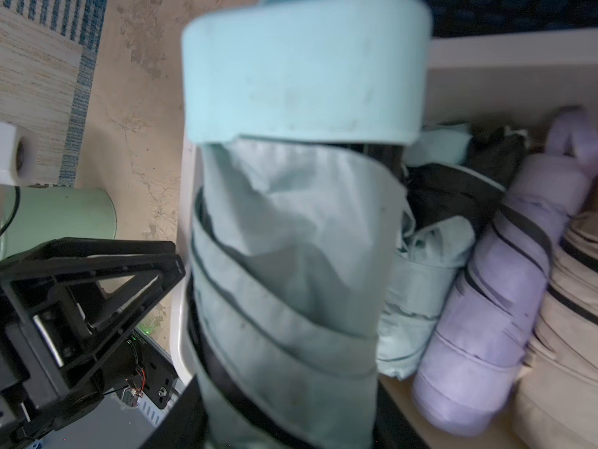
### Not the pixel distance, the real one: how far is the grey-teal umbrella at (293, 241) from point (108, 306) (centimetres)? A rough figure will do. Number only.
15

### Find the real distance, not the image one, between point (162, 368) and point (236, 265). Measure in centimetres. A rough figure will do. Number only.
44

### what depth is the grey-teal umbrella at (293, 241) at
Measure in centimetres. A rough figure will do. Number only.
6

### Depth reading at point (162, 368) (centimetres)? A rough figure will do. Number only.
39

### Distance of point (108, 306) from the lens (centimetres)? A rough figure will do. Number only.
15

